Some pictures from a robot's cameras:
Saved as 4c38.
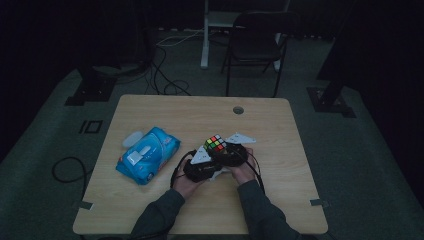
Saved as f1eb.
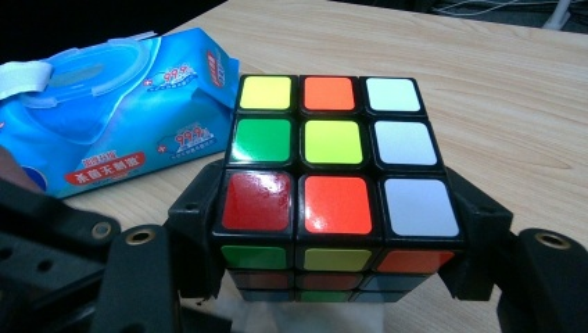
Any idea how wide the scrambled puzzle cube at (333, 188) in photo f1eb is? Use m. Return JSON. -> {"answer_m": 0.058}
